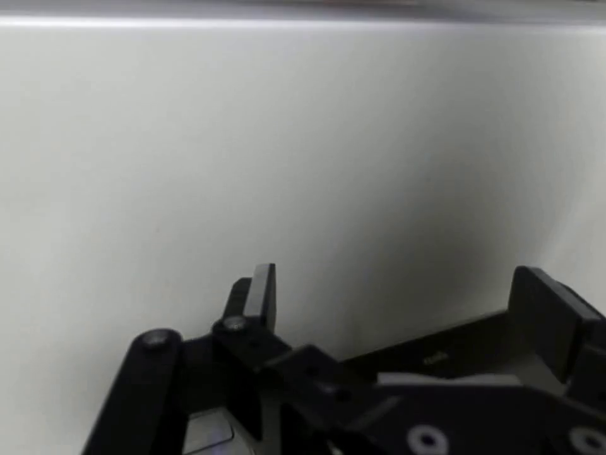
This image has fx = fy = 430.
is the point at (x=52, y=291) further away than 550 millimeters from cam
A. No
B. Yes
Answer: A.
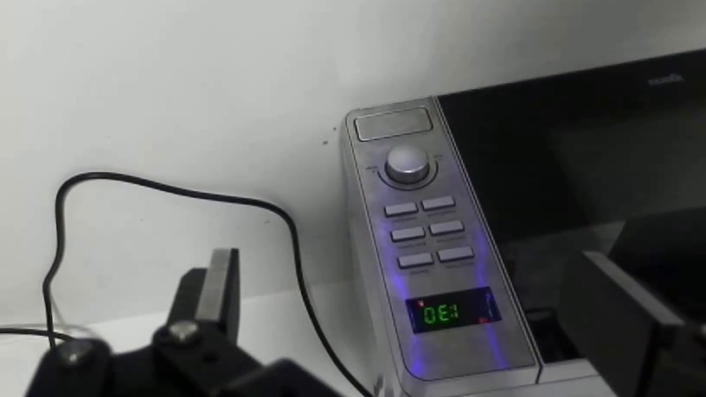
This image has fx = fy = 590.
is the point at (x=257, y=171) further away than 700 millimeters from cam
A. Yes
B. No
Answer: B.
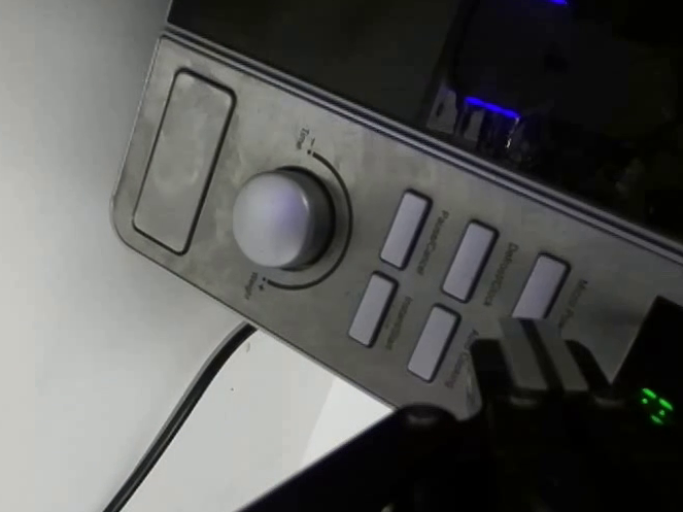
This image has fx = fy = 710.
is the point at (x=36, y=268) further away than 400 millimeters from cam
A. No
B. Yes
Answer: A.
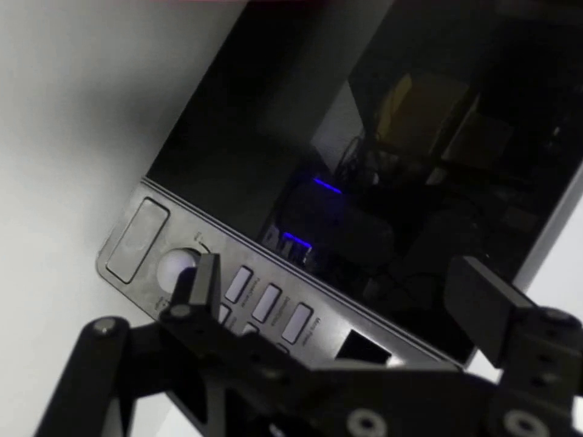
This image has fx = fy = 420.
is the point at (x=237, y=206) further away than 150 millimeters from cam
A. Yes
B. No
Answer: A.
